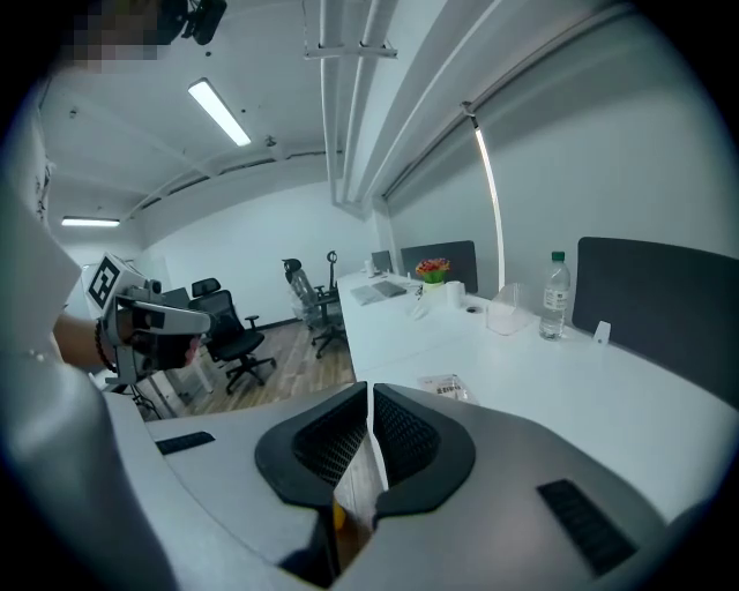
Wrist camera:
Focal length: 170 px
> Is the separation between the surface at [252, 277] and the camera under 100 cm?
No.
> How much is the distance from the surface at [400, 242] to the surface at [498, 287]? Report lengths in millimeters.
1545 mm.
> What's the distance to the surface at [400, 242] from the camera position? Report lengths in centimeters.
222.6 cm.
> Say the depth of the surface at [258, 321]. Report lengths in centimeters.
309.1 cm.
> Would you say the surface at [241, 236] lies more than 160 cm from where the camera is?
Yes.
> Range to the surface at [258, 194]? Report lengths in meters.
2.609 m.
